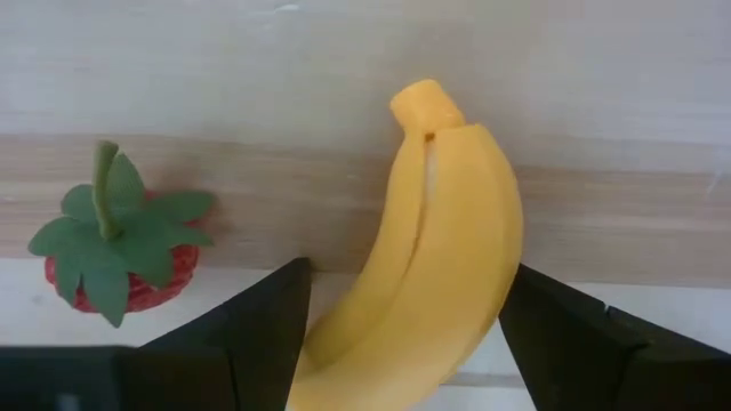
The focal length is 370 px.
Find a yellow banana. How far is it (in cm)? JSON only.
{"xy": [440, 263], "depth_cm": 7.6}
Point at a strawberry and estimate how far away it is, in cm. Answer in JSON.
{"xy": [115, 246], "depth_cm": 7.8}
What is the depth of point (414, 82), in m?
0.091
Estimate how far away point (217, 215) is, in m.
0.106
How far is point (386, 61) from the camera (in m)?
0.089
